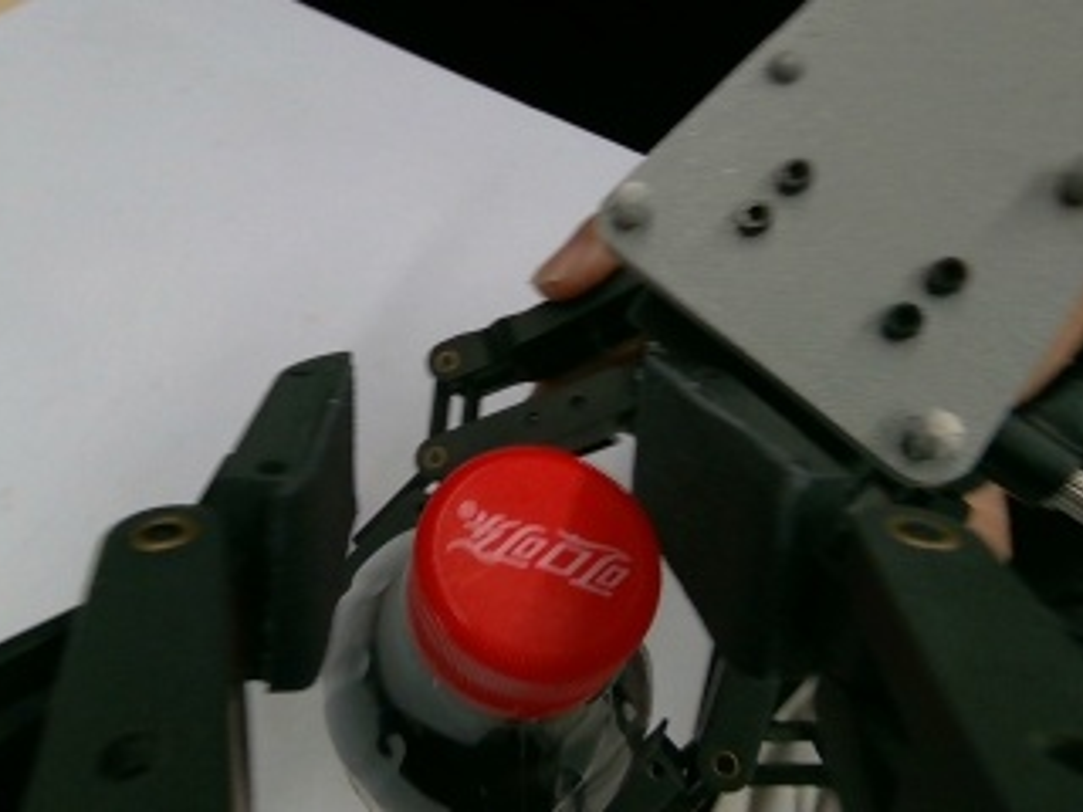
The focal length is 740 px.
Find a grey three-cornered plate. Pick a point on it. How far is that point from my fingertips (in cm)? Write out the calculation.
Where the fingertips would meet: pixel (509, 455), depth ≈ 11.4 cm
Grey three-cornered plate: pixel (898, 218), depth ≈ 9.5 cm
Forward = object depth - fingertip depth = 9.5 - 11.4 = -1.9 cm
Right of the fingertips ≈ 4.9 cm
Down from the fingertips ≈ -3.2 cm
Straight-line distance = √(forward² + right² + down²) = √((-1.9)² + 4.9² + (-3.2)²) = 6.2 cm
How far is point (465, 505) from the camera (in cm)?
9.9
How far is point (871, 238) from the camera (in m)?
0.096
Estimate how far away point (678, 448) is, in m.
0.092
